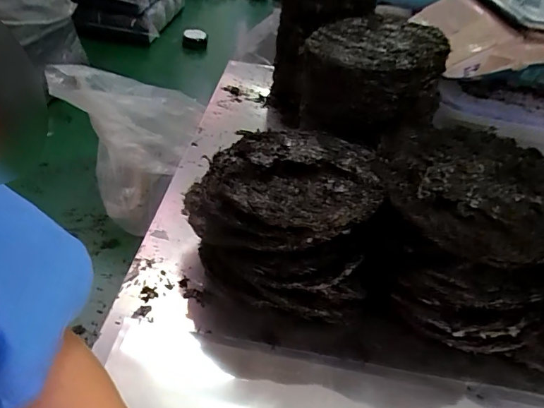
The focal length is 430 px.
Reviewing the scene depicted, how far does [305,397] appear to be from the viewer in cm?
47.5

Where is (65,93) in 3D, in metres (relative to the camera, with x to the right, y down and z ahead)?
(-0.743, -0.398, 1.492)

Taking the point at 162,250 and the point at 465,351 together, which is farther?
the point at 162,250

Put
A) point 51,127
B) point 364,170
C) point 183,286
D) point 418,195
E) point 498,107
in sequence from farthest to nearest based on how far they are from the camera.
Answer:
point 51,127
point 498,107
point 183,286
point 364,170
point 418,195

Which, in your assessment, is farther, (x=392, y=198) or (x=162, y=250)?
(x=162, y=250)

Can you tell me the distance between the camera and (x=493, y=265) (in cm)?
45.6

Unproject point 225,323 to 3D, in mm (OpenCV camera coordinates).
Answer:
(-56, 143, 506)

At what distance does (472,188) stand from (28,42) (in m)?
2.42

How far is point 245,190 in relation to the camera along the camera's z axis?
0.46 m

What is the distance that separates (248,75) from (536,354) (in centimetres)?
87.4

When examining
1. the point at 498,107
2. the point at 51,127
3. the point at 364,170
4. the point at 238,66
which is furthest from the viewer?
the point at 51,127

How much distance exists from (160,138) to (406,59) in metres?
0.96

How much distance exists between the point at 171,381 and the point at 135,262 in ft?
0.56

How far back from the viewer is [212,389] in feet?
1.51

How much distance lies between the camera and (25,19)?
2.20 meters

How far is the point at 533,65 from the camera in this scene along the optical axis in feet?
2.32

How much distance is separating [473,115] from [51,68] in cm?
154.5

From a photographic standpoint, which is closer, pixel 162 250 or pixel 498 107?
pixel 162 250

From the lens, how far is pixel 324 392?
485 mm

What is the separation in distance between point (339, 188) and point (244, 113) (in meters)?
0.52

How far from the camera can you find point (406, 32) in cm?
64.2

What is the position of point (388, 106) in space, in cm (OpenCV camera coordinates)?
(15.6, -13.1, 58.8)

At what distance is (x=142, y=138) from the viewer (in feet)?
4.37
